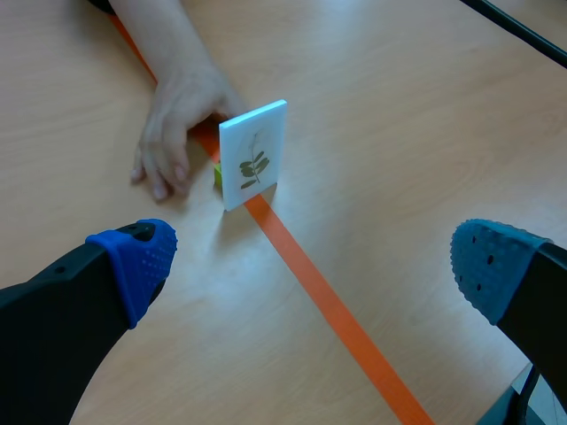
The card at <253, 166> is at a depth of 28.3 centimeters.
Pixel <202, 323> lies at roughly 25.2 centimeters from the camera.
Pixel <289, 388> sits 23.9 centimeters from the camera.
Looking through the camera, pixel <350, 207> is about 32.4 centimeters away.
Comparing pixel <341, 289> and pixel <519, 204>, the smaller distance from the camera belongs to pixel <341, 289>.
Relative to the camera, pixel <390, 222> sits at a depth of 32.2 centimeters.
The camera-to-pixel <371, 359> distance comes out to 25.6 centimeters.
